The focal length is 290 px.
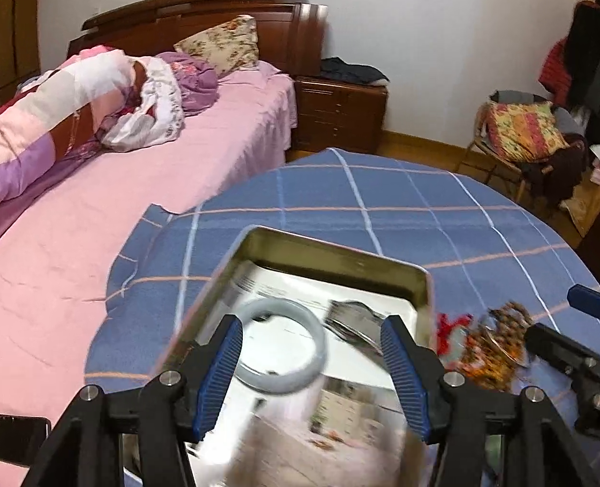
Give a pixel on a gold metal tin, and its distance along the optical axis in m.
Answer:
[336, 250], 0.227 m

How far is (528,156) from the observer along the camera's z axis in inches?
40.49

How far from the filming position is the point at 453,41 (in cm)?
142.3

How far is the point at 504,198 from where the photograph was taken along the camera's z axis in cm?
38.3

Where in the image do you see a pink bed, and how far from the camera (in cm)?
(83, 212), 51.7 cm

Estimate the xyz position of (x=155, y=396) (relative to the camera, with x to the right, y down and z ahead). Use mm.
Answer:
(-40, 42, 65)

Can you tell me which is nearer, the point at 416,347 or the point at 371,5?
the point at 416,347

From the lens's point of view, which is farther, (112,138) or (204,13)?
(204,13)

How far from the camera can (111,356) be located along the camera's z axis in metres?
0.178

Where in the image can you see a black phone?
[16,433]

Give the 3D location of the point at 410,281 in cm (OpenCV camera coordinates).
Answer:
(8.8, 3.1, 22.2)

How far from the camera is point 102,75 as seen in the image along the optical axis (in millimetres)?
612

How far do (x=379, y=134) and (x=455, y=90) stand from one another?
0.774 m

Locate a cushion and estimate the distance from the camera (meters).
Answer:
[526,141], 1.035 meters

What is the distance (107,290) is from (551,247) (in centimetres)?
65.7

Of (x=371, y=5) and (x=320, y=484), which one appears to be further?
(x=371, y=5)

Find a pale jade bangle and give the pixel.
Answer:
(280, 348)

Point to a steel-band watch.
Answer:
(355, 322)

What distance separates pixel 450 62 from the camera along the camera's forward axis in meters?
1.533

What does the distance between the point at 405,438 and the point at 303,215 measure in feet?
0.763

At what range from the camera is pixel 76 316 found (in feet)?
1.125

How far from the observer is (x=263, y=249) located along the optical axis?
9.79 inches

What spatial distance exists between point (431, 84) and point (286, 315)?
6.817 ft
